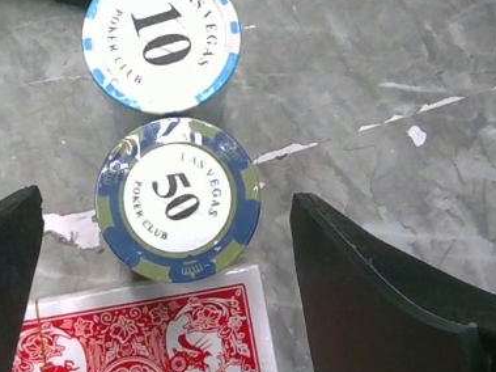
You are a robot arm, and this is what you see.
Estimate the disc at x=177, y=195's real width, not how big it looks in the image. I need it in millimeters. 39
